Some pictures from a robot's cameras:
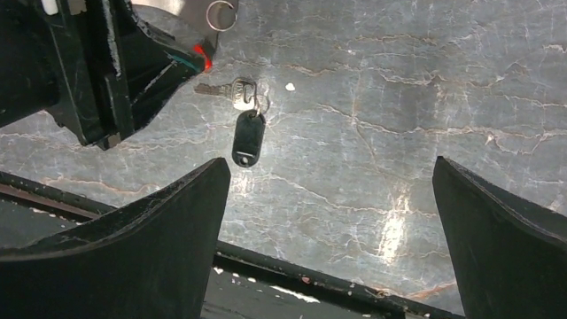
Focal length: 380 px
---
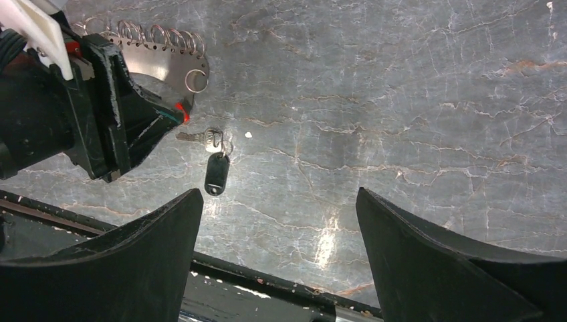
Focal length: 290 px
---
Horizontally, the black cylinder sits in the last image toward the left.
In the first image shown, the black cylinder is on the left.
